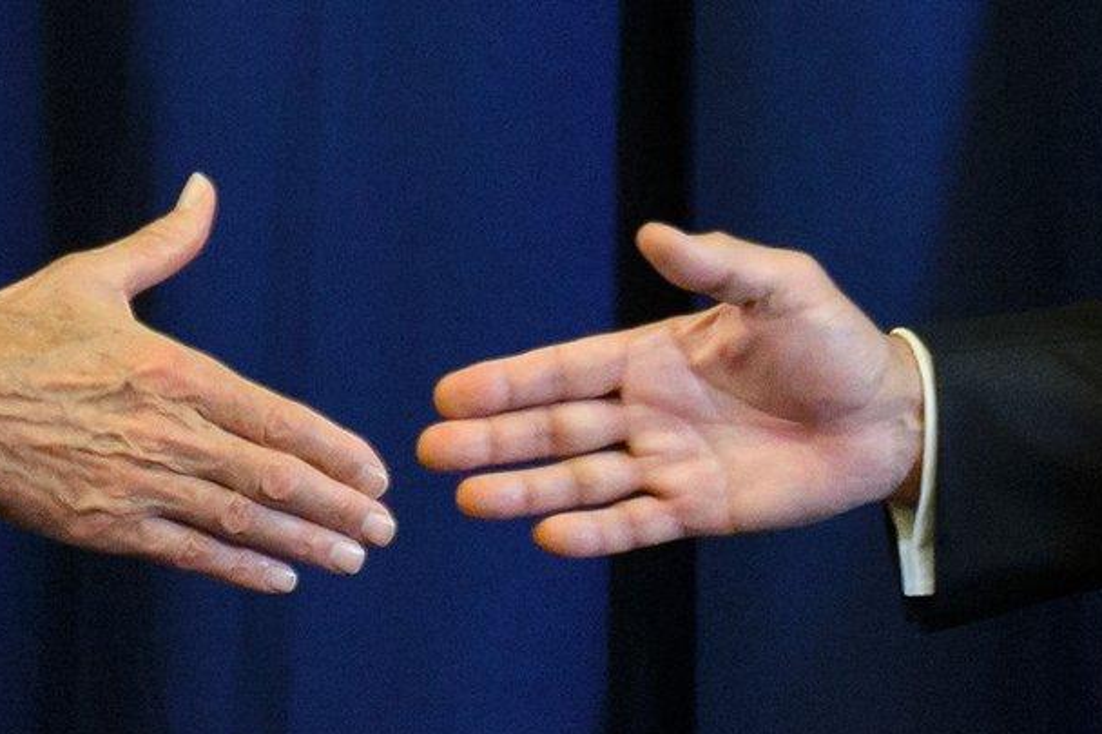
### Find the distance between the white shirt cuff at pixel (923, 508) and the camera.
about 137 cm

